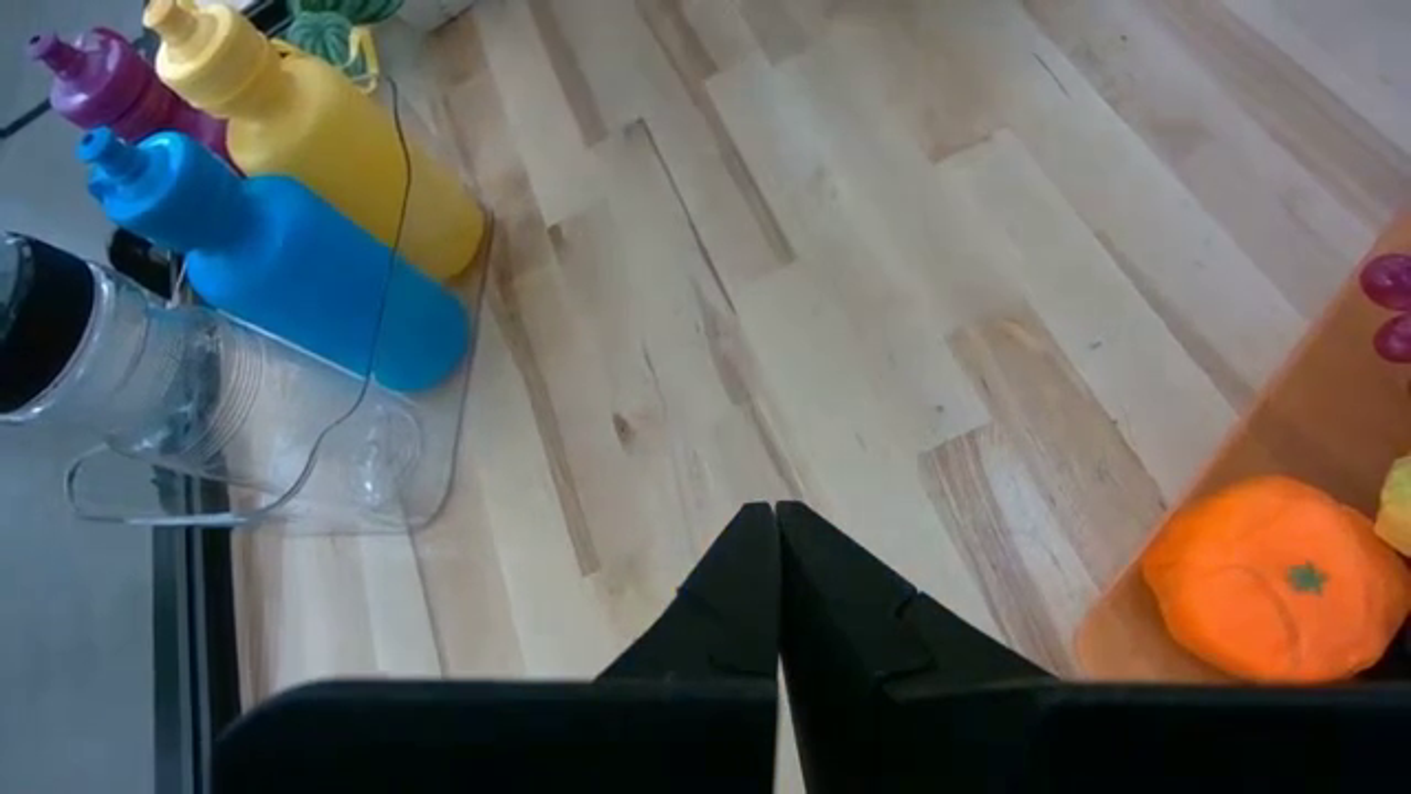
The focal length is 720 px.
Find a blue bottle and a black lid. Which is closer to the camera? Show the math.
Blue bottle: pixel (287, 265), depth ≈ 33.2 cm
Black lid: pixel (47, 276), depth ≈ 25.3 cm
Comparison: 25.3 < 33.2
Closer: black lid
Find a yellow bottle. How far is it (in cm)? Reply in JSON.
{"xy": [311, 133], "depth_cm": 35.2}
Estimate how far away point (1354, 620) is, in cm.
22.3
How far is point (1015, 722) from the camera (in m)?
0.04
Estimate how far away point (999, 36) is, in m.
0.40
